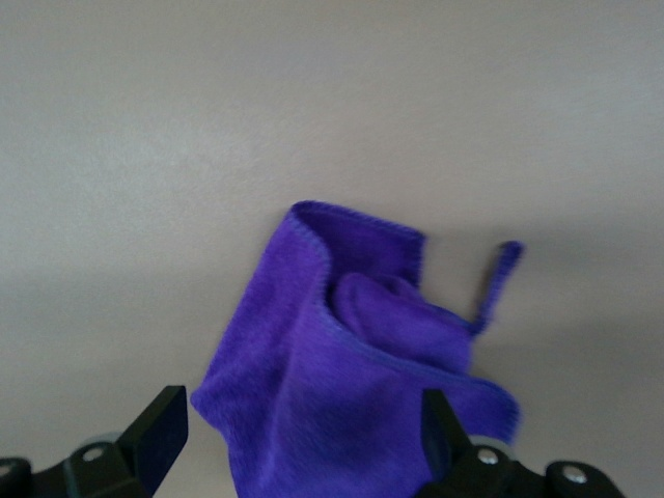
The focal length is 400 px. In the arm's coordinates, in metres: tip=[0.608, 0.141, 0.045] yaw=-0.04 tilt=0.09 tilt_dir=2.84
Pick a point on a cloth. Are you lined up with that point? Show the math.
Cloth: pixel (333, 347)
Where the gripper would land: (310, 389)
Offset right in the image ≈ 0.010 m
Offset up in the image ≈ 0.021 m
Image right, in the arm's axes = (cos(yaw), sin(yaw)) = (cos(-0.04), sin(-0.04)) = (0.999, -0.040)
Image up, in the arm's axes = (-sin(yaw), cos(yaw)) = (0.040, 0.999)
Move = offset right · image right + offset up · image up = 0.010 · (0.999, -0.040) + 0.021 · (0.040, 0.999) = (0.011, 0.021) m
New position = tip + move = (0.608, 0.141) + (0.011, 0.021) = (0.619, 0.162) m
Length of the move = √(0.011² + 0.021²) = 0.024 m
Lined up (within 0.02 m)? 0.024 ≥ 0.02, so no
